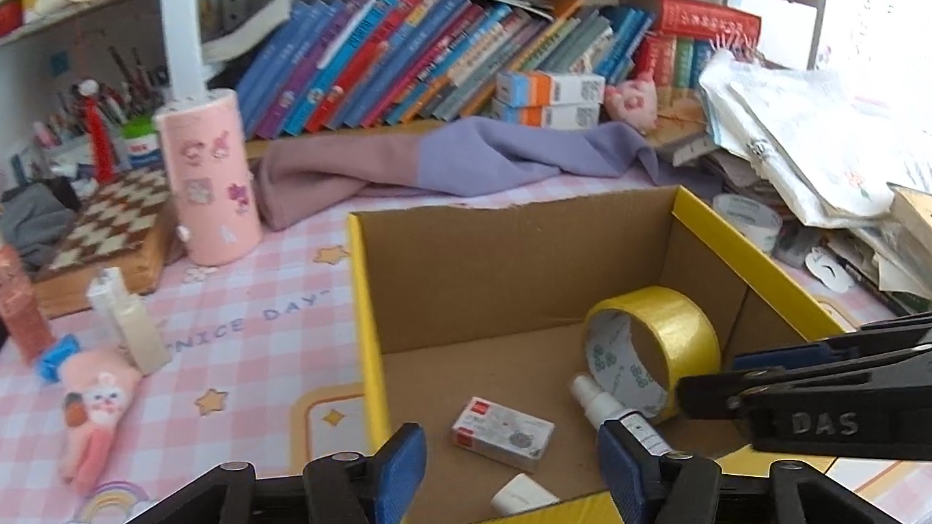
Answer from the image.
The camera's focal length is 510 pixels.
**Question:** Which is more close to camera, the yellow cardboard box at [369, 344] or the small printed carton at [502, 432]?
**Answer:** Closer: the yellow cardboard box

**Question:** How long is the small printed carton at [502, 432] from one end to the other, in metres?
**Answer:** It's about 0.057m long.

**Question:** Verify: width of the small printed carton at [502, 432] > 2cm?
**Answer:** Yep.

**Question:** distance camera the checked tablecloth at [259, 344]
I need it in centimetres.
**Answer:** Roughly 36.7cm.

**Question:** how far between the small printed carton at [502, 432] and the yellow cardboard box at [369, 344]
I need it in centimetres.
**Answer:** That's roughly 12.0cm.

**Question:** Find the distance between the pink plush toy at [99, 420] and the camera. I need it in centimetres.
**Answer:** Somewhere near 25.0cm.

